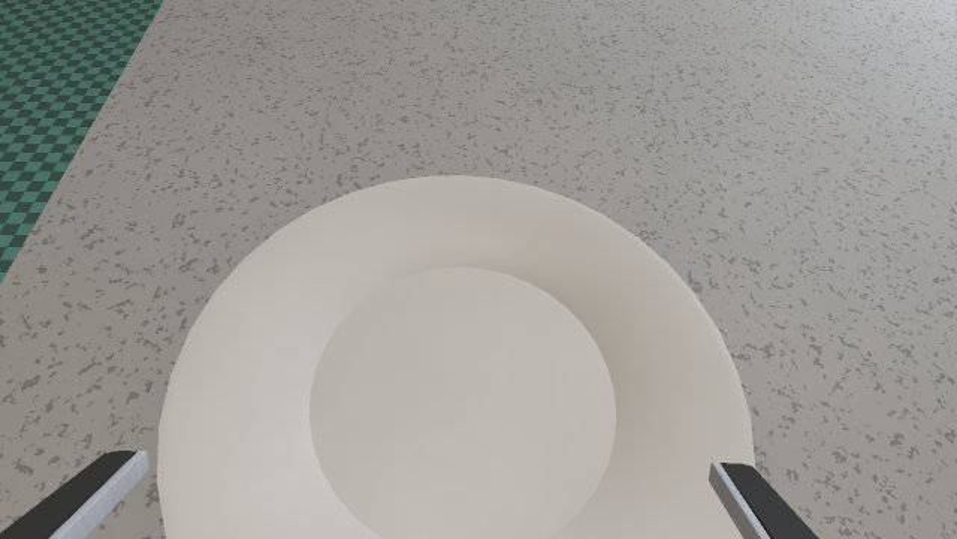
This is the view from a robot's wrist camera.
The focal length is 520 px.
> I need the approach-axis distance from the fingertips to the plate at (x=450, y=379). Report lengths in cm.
6.6 centimeters.
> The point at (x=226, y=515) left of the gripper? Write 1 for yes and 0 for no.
1
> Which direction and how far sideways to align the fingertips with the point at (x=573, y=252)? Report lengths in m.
Right: 0.044 meters.
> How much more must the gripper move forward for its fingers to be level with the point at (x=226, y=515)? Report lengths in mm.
22 millimeters.
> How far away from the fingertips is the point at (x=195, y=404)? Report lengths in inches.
3.3 inches.
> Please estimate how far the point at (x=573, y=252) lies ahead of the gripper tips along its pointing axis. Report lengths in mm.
105 millimeters.
